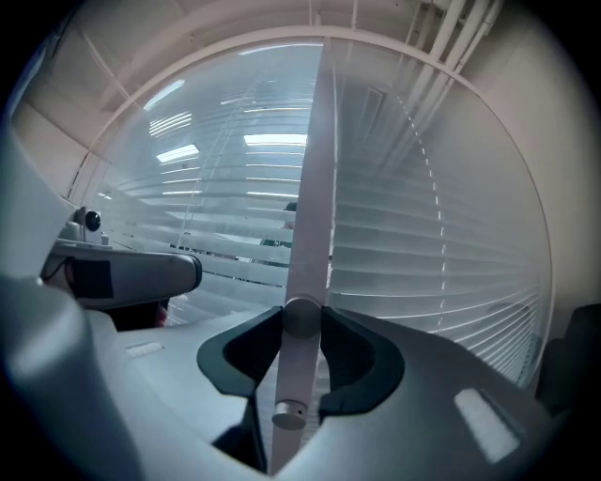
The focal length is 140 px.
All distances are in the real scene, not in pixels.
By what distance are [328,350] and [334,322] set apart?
0.025 metres

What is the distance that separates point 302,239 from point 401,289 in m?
0.129

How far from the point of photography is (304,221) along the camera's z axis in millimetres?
113

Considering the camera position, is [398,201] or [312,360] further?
[398,201]

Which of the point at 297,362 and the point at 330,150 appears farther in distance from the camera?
the point at 330,150

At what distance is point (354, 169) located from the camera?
0.547 feet

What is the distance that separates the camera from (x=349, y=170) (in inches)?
6.54

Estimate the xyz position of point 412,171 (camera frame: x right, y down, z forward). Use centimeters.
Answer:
(16.5, -9.7, 16.6)

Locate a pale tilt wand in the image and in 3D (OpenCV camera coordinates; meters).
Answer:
(309, 206), at (0.007, -0.026, 0.115)

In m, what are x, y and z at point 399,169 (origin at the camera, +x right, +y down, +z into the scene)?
(0.141, -0.097, 0.167)

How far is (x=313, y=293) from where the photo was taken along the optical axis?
0.103 m

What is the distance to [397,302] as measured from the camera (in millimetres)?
132

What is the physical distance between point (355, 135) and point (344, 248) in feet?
0.560

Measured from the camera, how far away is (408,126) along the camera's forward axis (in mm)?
183

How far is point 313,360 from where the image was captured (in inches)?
3.53

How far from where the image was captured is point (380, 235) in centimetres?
14.9

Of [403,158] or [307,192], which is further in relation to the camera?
[403,158]

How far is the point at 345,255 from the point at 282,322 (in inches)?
3.57
